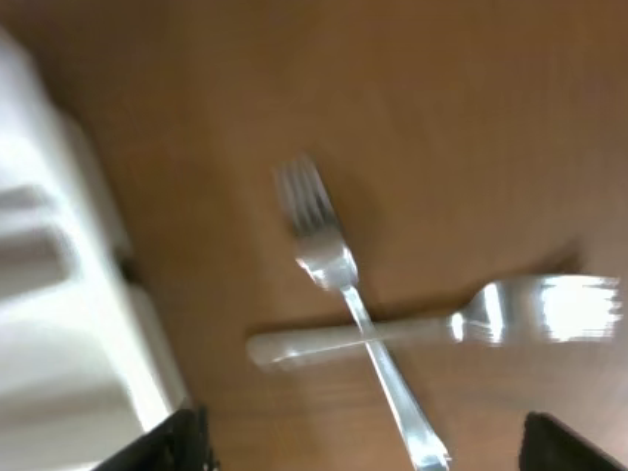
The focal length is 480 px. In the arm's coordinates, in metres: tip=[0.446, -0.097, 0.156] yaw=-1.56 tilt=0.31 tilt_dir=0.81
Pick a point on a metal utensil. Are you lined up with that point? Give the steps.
Metal utensil: pixel (559, 307)
Spot straight below the gripper: (431, 263)
Offset right in the picture ≈ 0.064 m
Offset up in the picture ≈ -0.019 m
Picture right, in the arm's axes = (cos(yaw), sin(yaw)) = (cos(-1.56), sin(-1.56)) = (0.011, -1.000)
Picture up, in the arm's axes = (-sin(yaw), cos(yaw)) = (1.000, 0.011)
Move = offset right · picture right + offset up · picture up = 0.064 · (0.011, -1.000) + (-0.019) · (1.000, 0.011) = (-0.018, -0.064) m
Target = tip + move = (0.446, -0.097) + (-0.018, -0.064) = (0.428, -0.161) m
Distance to move = √((-0.018)² + (-0.064)²) = 0.066 m
Lined up (within 0.02 m)? 0.066 ≥ 0.02, so no
